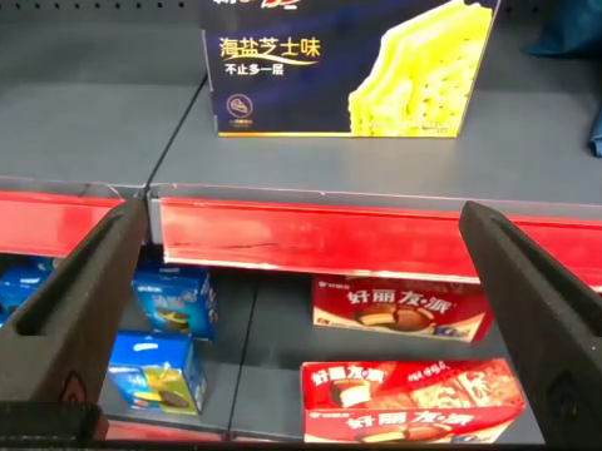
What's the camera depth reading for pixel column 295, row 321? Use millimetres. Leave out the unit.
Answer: 624
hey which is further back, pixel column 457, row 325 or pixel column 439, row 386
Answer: pixel column 457, row 325
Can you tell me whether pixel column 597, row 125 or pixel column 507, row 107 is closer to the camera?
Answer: pixel column 597, row 125
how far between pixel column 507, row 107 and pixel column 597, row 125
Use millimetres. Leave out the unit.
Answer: 61
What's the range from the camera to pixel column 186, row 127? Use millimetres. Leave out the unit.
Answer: 294
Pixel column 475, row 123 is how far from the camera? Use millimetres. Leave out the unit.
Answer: 299
